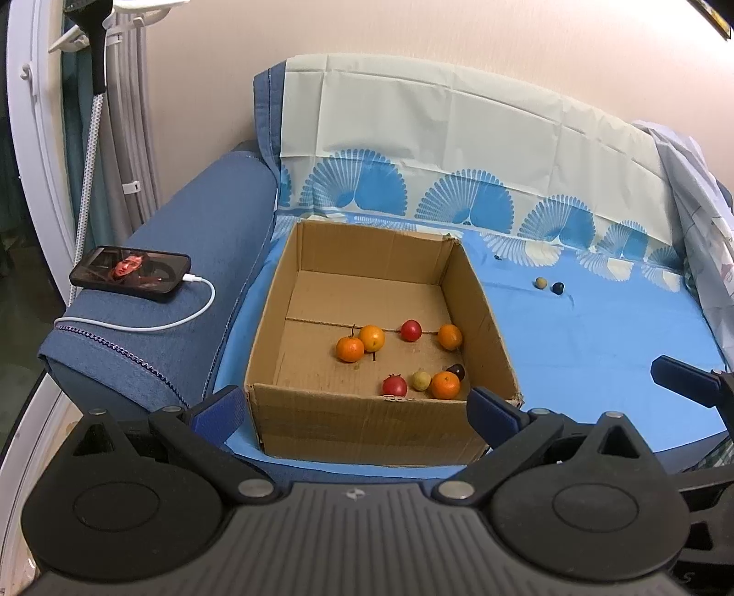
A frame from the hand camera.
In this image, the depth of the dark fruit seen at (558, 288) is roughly 26.7 inches.
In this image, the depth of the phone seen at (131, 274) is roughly 13.3 inches.
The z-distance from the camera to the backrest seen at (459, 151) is 29.7 inches.
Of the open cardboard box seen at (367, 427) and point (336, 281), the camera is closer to the open cardboard box seen at (367, 427).
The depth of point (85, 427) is 2.8 inches.
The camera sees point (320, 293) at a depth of 22.4 inches.
